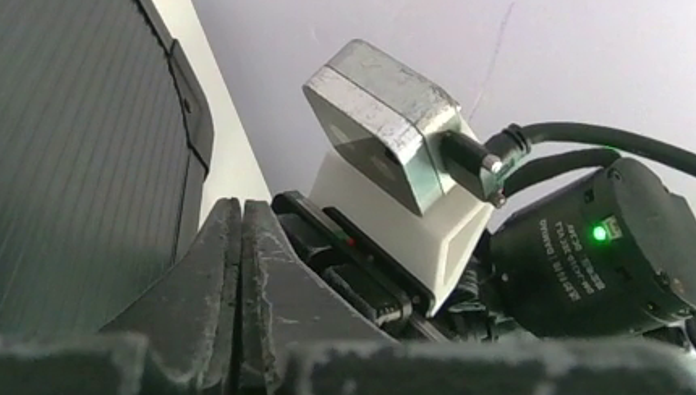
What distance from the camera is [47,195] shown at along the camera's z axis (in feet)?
0.934

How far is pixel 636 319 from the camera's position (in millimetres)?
259

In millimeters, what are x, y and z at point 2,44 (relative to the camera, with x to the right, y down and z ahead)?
(-148, -65, 276)

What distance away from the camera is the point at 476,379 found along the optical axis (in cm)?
3.5

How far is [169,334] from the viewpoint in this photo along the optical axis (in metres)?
0.077

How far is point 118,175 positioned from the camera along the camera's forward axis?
358mm

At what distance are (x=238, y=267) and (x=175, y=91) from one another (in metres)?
0.403

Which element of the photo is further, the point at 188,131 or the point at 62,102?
the point at 188,131

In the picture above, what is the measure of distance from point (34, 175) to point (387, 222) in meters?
0.154

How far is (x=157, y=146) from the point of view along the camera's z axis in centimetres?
42.4

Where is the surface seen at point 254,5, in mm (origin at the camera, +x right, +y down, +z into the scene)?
(-104, -213, 752)

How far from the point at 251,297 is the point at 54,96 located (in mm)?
258

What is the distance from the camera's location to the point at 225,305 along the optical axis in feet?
0.294

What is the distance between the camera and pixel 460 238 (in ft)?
0.734

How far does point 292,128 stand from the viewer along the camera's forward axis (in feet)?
2.649

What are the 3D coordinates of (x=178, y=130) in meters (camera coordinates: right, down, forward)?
(-0.117, -0.046, 0.468)

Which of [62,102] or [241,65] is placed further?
[241,65]

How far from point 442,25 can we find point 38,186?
0.566 meters

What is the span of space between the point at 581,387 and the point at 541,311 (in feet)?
0.805

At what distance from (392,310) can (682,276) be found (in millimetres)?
106

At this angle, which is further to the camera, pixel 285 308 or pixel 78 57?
pixel 78 57

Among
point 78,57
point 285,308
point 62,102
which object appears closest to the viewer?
point 285,308

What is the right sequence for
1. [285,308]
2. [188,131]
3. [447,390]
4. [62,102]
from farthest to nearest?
1. [188,131]
2. [62,102]
3. [285,308]
4. [447,390]
